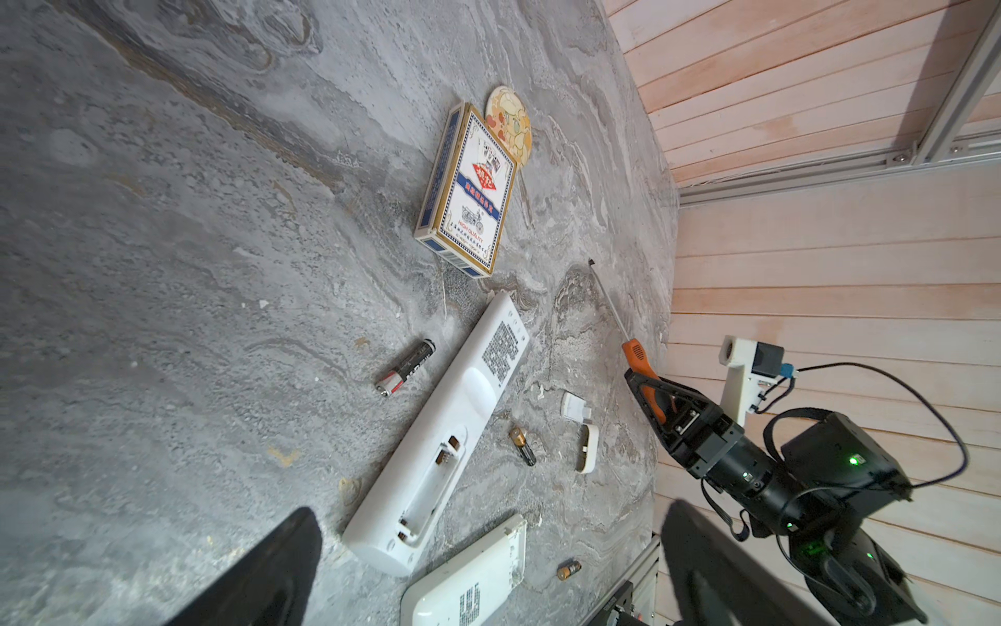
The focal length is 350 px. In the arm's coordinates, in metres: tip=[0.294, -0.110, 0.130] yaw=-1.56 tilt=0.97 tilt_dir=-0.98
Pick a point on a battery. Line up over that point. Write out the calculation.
Battery: pixel (408, 366)
Where the gripper would land: (295, 437)
Offset right in the picture ≈ 0.062 m
Offset up in the picture ≈ 0.027 m
Picture right, in the arm's axes = (cos(yaw), sin(yaw)) = (cos(-1.56), sin(-1.56)) = (0.011, -1.000)
Picture up, in the arm's axes = (-sin(yaw), cos(yaw)) = (1.000, 0.011)
Move = offset right × picture right + offset up × picture up = 0.062 × (0.011, -1.000) + 0.027 × (1.000, 0.011) = (0.028, -0.062) m
New position = tip + move = (0.294, -0.110) + (0.028, -0.062) = (0.322, -0.172) m
Length of the move = √(0.028² + (-0.062)²) = 0.068 m
Lined up already (within 0.02 m)? 0.068 ≥ 0.02, so no
